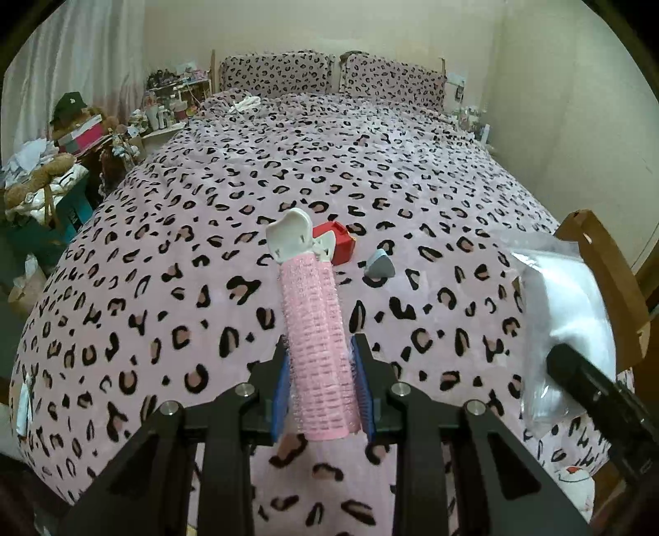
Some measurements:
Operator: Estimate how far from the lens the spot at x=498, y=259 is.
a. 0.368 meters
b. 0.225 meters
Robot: a.
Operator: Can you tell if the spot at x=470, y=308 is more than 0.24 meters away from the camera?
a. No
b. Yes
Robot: b.
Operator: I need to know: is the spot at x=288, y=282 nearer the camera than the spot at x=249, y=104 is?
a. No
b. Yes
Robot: b.
